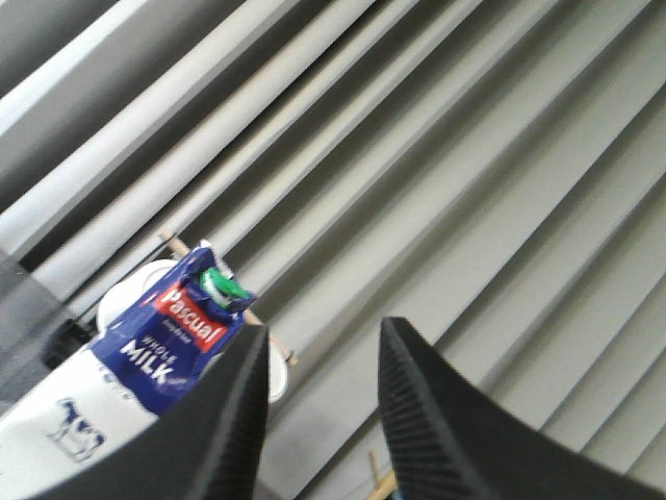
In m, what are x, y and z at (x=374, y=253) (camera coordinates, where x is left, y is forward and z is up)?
(-0.069, 0.866, -0.045)

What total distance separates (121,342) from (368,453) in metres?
0.700

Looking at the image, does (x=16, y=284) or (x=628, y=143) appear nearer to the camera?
(x=16, y=284)

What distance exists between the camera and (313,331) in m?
0.839

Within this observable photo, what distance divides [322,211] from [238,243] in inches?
5.65

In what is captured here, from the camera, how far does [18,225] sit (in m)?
0.686

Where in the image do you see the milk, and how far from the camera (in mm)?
(172, 333), 328 mm

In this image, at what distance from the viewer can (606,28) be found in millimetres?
916

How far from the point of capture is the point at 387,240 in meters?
0.870

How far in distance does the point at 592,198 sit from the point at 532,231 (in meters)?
0.173

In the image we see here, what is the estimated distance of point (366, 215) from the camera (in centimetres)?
88.0

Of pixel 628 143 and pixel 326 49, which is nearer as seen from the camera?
pixel 326 49

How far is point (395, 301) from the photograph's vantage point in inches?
35.65

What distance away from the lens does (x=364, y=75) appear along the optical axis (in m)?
0.827

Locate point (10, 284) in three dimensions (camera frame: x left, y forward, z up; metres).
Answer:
(0.385, 0.615, -0.069)

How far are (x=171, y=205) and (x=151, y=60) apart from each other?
21.3cm

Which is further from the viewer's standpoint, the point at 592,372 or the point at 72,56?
the point at 592,372

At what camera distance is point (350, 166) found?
33.03 inches
